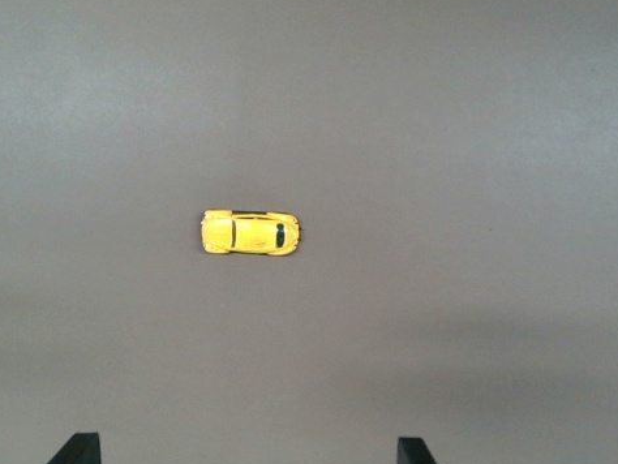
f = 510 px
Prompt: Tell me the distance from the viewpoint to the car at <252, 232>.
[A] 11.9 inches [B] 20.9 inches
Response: B

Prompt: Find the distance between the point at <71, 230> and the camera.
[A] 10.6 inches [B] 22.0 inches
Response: B

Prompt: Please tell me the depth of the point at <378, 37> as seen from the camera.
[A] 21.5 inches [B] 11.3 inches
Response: A

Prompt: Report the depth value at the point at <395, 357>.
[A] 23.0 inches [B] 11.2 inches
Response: A

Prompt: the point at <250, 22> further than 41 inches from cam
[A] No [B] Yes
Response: A

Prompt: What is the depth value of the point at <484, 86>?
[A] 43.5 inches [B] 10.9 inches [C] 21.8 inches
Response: C

